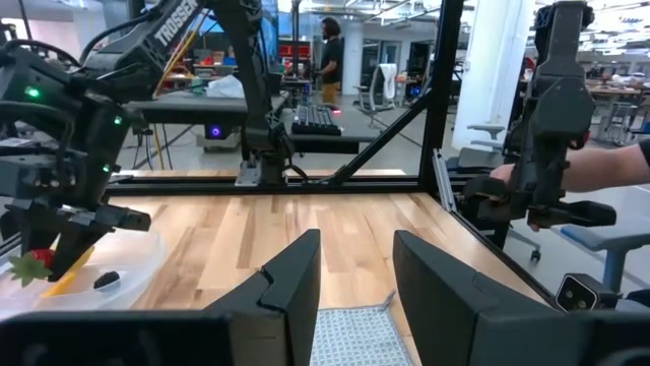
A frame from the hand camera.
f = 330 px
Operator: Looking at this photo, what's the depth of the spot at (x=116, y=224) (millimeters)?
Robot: 350 millimeters.
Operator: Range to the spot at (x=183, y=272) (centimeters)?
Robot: 45.2 centimeters.
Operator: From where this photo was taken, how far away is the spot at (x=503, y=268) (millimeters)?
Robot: 485 millimeters.
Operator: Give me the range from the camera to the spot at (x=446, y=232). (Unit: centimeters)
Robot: 59.0 centimeters.
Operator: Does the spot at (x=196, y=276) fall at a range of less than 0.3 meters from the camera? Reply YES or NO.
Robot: NO.
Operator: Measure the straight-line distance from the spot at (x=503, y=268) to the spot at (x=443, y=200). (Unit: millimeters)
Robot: 234 millimeters.
